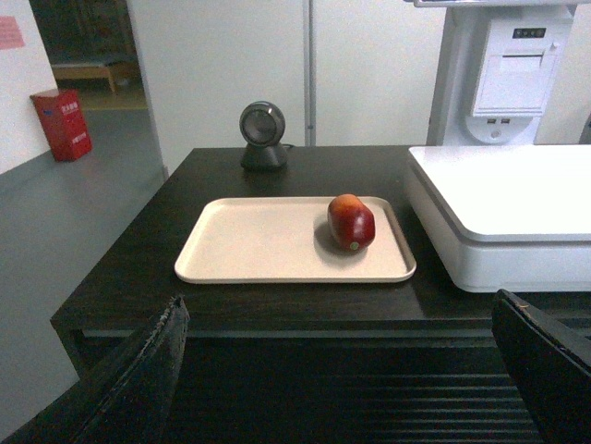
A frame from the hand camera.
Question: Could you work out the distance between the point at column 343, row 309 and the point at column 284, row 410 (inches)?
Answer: 6.2 in.

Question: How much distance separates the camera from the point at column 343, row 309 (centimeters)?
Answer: 40.7 cm.

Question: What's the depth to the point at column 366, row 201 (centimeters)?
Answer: 61.8 cm.

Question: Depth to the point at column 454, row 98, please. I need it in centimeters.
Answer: 64.5 cm.

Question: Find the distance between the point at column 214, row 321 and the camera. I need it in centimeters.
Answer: 39.7 cm.

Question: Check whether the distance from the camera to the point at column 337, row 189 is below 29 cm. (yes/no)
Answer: No.

